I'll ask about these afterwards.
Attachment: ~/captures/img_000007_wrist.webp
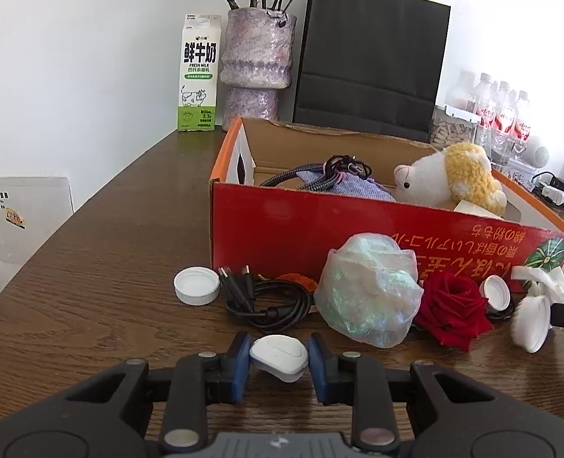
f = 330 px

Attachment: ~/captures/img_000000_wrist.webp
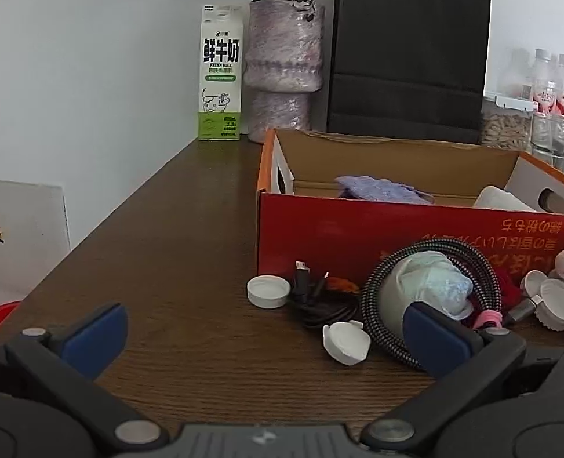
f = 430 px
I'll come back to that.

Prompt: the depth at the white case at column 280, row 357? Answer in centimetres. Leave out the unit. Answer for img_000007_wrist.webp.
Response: 13.2

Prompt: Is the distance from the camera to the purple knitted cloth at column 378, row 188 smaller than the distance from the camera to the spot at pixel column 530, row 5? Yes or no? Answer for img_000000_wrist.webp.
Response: Yes.

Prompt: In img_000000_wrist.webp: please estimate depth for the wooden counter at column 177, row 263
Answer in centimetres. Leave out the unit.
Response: 34.0

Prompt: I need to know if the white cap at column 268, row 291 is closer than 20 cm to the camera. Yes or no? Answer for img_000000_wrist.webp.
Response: No.

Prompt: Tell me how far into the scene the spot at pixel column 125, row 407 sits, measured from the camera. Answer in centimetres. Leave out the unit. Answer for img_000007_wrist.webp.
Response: 6.5

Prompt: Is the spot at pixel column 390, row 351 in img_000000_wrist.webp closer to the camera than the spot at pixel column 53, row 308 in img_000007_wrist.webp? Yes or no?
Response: No.

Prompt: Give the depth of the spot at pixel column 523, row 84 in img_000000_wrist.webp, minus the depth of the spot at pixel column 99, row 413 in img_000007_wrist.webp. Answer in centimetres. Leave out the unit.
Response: 65.3

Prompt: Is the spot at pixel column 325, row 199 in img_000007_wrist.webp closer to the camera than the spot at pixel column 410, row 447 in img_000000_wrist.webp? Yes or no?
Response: No.

